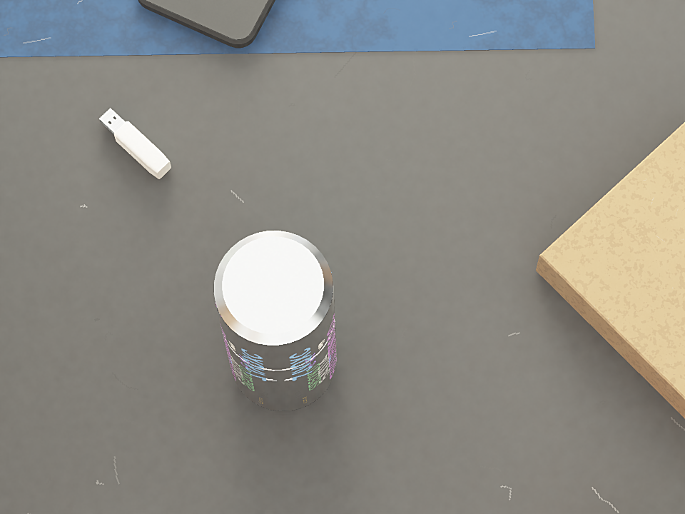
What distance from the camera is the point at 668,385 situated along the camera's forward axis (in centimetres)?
107.5

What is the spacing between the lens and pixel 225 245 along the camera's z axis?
3.685 ft

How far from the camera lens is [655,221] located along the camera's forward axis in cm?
109.6

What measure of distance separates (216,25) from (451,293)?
0.187m

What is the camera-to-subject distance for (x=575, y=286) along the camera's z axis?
1087mm

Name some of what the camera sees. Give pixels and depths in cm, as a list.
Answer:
- plug (136, 144): 112.7 cm

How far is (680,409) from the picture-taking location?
108.8cm

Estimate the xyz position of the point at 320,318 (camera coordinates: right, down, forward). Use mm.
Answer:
(-10, 27, 975)

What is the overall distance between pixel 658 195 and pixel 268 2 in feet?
0.744

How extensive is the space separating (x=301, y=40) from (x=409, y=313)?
0.158 m

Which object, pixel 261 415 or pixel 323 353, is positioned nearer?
pixel 323 353

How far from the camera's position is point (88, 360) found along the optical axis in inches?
43.54

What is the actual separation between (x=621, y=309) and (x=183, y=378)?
21.9 centimetres

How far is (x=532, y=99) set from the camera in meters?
1.145

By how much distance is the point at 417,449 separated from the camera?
1.091m

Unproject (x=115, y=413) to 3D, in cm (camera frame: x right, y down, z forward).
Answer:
(-11.2, 7.8, 109.8)

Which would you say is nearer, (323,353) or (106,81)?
(323,353)
